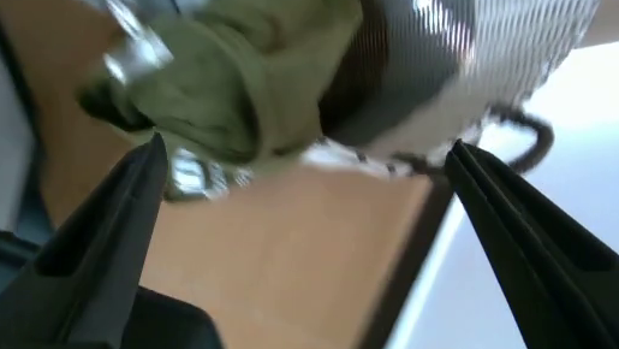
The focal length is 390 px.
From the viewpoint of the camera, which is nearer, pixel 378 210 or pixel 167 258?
pixel 167 258

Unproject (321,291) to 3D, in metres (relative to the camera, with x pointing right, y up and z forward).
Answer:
(0.025, -0.247, 0.831)

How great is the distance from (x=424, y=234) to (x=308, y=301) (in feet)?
0.987

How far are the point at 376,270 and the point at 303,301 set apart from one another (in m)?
0.183

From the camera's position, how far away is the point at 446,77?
0.587 meters

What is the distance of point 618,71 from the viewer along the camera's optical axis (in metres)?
0.742

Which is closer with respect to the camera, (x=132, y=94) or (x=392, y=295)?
(x=132, y=94)

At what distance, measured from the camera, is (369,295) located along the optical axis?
2.898 feet

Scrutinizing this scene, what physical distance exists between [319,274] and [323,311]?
0.269 feet

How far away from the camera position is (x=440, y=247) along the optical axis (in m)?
0.859

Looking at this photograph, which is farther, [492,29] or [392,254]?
[392,254]

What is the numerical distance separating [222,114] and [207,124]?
12 mm

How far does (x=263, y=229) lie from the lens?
2.486 feet

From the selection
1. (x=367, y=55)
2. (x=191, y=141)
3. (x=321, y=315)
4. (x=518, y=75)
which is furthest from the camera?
(x=321, y=315)

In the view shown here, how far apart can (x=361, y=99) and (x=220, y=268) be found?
40.3 cm

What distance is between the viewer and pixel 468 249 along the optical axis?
0.818 meters

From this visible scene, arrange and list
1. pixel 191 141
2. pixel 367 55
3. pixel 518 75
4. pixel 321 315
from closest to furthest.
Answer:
1. pixel 191 141
2. pixel 518 75
3. pixel 367 55
4. pixel 321 315

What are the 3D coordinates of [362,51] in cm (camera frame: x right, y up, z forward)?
(9.0, 21.0, 67.5)

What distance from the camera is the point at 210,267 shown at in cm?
72.1

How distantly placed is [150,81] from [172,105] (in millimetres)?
22

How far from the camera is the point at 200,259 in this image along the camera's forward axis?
71.1 cm

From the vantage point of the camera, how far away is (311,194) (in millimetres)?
789

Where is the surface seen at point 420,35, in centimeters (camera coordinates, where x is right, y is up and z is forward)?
(17.3, 21.7, 62.2)
